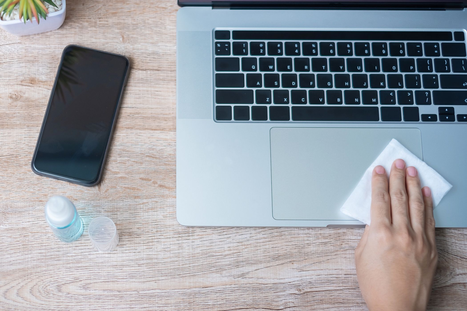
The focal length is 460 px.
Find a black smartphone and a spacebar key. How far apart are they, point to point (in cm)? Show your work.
Black smartphone: pixel (80, 115), depth ≈ 50.4 cm
Spacebar key: pixel (335, 114), depth ≈ 50.5 cm
Gap in the image plane ≈ 28.0 cm
Depth gap = 50.5 - 50.4 = 0.1 cm
Total distance = √(gap in the image plane² + depth gap²) = √(28.0² + 0.1²) = 28.0 cm
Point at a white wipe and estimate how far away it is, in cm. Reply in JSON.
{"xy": [386, 161], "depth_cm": 50.1}
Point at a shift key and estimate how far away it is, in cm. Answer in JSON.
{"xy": [234, 96], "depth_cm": 50.8}
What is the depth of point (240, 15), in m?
0.53
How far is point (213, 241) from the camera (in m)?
0.49
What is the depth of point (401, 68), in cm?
51.5
